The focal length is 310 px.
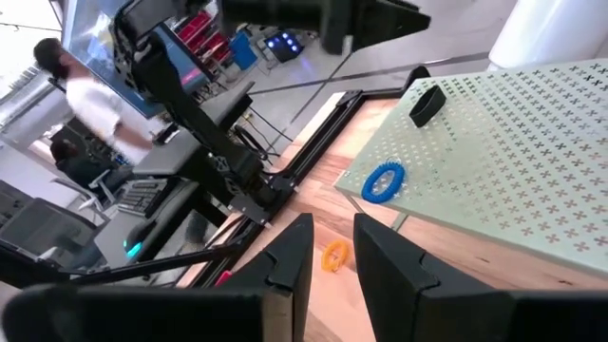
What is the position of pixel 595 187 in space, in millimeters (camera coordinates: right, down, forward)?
(213, 11, 225)

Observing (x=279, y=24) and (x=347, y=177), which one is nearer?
(x=279, y=24)

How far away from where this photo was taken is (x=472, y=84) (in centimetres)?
38.4

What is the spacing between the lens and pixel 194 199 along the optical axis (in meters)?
1.009

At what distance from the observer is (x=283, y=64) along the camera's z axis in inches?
206.76

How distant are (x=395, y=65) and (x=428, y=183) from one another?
9.137 feet

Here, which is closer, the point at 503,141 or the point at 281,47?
the point at 503,141

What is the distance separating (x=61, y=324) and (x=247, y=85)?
48.14 inches

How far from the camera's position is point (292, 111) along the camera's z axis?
355.9 centimetres

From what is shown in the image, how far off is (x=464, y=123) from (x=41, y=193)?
17.787 ft

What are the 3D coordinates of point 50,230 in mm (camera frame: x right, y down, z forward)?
(-2587, 596, 3125)

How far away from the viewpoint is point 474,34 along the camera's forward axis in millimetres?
2346

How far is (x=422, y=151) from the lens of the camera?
359 mm

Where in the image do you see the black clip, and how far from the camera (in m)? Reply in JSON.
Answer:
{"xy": [427, 105], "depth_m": 0.386}

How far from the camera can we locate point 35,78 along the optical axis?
4.225 m

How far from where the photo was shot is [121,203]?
132.5 centimetres

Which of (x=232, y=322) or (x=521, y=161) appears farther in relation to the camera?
(x=521, y=161)

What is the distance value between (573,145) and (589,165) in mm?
25
